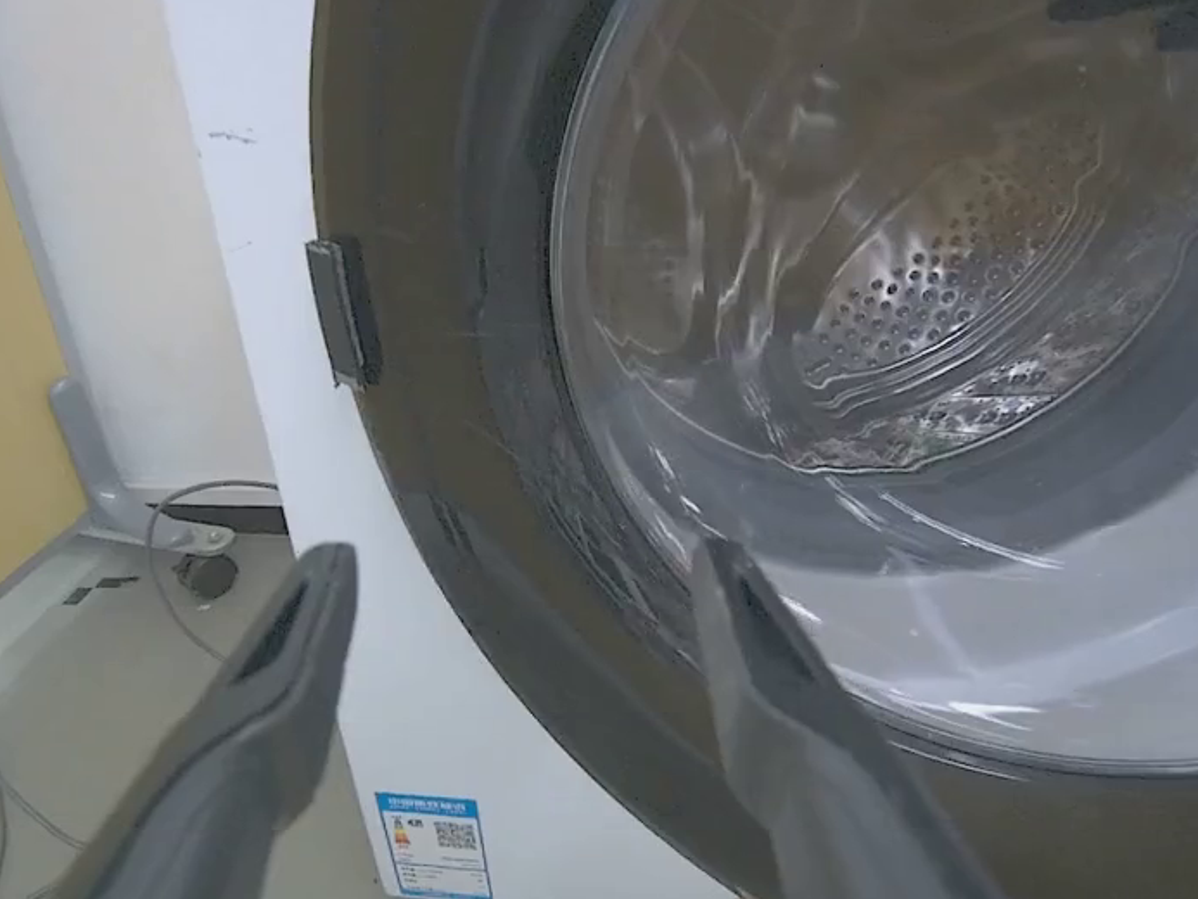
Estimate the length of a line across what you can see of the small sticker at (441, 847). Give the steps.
Actual size: about 6.5 cm
Edges: (389, 847), (483, 847)
Size in pixels = 483 - 389 = 94 px
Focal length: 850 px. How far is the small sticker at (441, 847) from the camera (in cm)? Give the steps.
Depth = focal length * actual size / size in pixels = 850 * 6.5 / 94 = 58.8 cm
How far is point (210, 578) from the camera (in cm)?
102.0
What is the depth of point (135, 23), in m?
0.819
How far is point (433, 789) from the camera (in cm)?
53.6
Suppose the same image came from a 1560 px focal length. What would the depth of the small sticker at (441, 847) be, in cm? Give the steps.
Depth = focal length * actual size / size in pixels = 1560 * 6.5 / 94 = 107.9 cm
